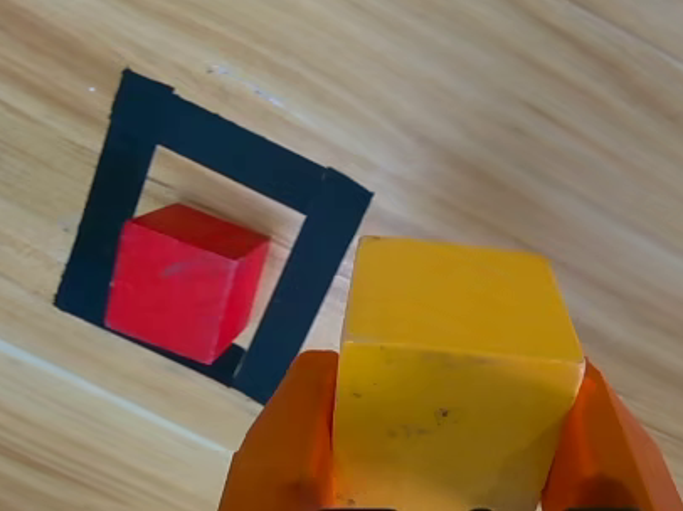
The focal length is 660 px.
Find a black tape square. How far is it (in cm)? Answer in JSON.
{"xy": [303, 274], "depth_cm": 26.0}
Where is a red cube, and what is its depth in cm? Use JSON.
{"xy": [180, 281], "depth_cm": 22.1}
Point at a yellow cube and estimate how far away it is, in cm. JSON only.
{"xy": [450, 375], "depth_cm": 12.0}
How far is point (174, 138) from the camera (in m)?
0.248
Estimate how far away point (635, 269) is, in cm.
24.6
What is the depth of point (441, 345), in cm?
11.9
